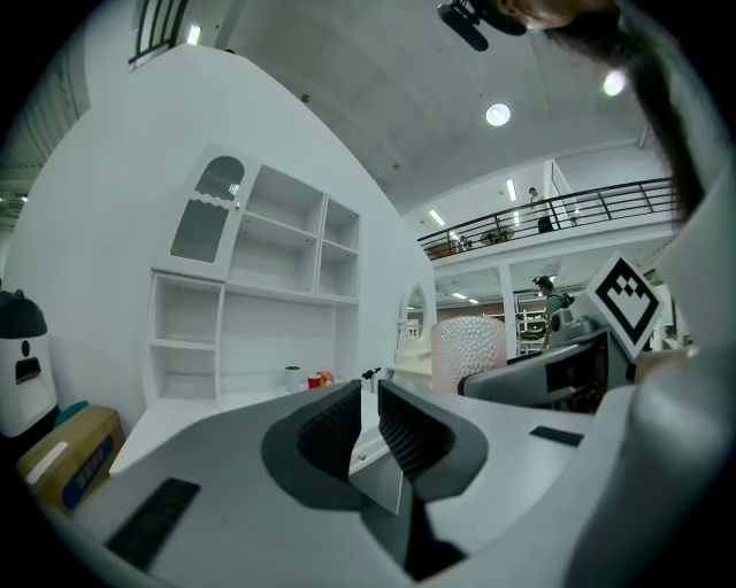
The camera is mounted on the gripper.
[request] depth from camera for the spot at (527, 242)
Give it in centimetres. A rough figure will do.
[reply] 288 cm
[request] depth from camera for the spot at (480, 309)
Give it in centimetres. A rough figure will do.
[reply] 573 cm
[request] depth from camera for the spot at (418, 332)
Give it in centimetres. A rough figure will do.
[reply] 190 cm
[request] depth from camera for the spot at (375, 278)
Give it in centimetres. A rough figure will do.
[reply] 154 cm
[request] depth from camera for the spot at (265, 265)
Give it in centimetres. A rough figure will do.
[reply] 90 cm
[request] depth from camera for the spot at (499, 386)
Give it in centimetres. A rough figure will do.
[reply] 9 cm
